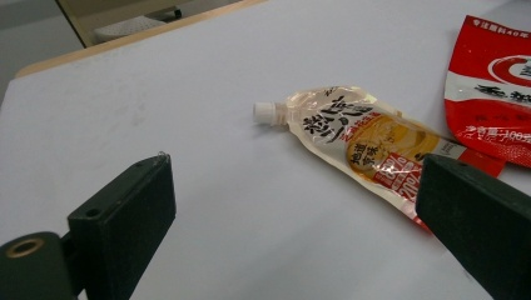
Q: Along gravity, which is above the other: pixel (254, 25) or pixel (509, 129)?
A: pixel (509, 129)
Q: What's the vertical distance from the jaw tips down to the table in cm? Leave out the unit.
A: 7.2
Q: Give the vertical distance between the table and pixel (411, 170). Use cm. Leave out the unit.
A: 1.9
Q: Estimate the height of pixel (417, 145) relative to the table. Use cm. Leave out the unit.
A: 2.1
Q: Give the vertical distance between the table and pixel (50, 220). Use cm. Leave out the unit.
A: 0.0
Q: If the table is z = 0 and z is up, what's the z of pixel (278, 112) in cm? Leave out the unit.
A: 1.7
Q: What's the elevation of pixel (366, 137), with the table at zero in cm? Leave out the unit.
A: 1.6
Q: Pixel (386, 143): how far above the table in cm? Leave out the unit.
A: 1.9
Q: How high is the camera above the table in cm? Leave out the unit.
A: 16.0
